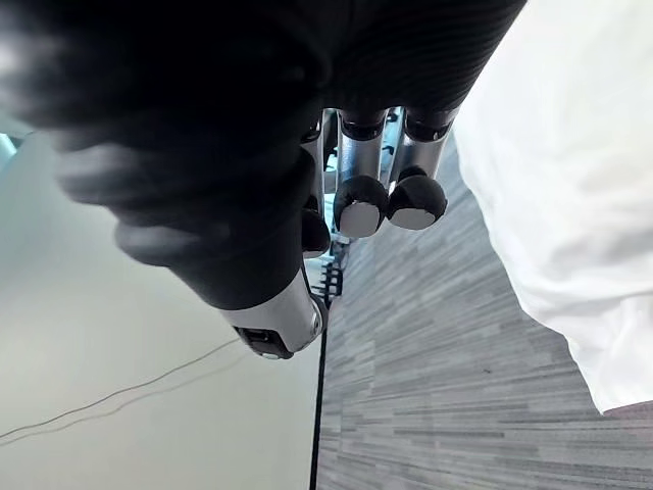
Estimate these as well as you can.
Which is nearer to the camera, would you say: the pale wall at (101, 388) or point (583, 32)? point (583, 32)
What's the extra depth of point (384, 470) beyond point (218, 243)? 126.6 centimeters
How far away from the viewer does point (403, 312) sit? 147.6 centimeters
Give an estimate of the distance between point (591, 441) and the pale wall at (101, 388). 222.3 centimeters
